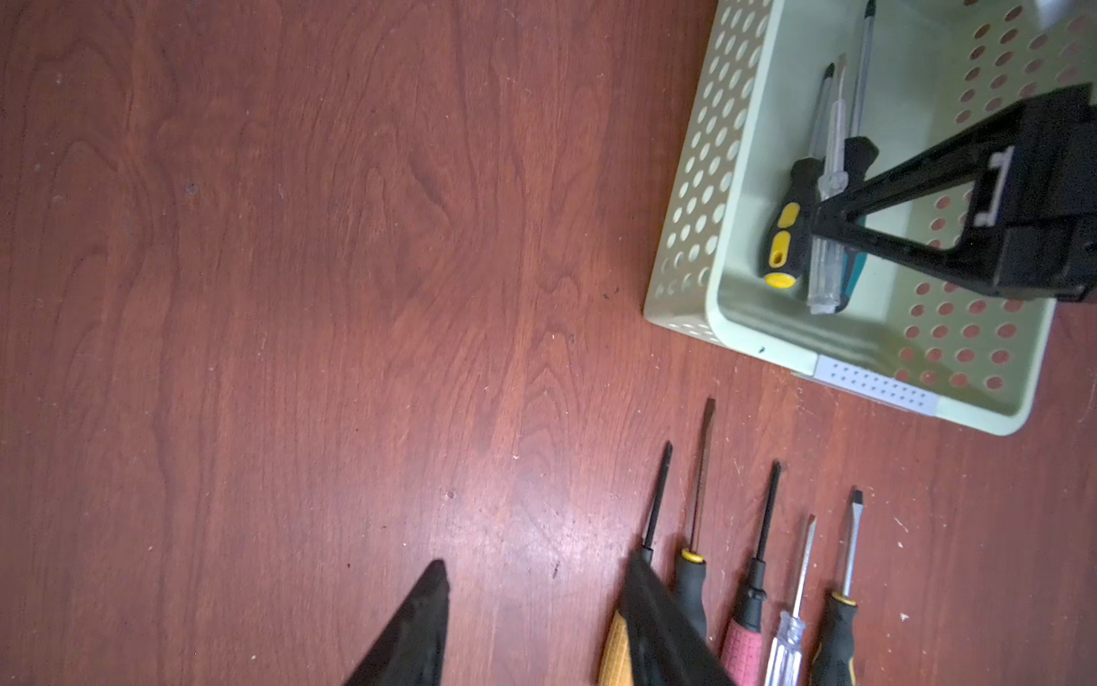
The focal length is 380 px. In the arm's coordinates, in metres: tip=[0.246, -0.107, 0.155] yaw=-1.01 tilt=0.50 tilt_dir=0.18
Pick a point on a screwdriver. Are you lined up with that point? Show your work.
Screwdriver: at (740, 655)
Going straight down, the gripper lands at: (489, 438)
Error right in the image ≈ 0.167 m
Error up in the image ≈ -0.143 m
Image right, in the arm's axes = (cos(yaw), sin(yaw)) = (cos(-1.01), sin(-1.01)) = (0.532, -0.847)
Image up, in the arm's axes = (-sin(yaw), cos(yaw)) = (0.847, 0.532)
Move = error right × image right + error up × image up = 0.167 × (0.532, -0.847) + (-0.143) × (0.847, 0.532) = (-0.032, -0.218) m
New position = tip + move = (0.246, -0.107) + (-0.032, -0.218) = (0.214, -0.325) m
Distance to move = √((-0.032)² + (-0.218)²) = 0.220 m
Lined up (within 0.02 m)? 0.220 ≥ 0.02, so no
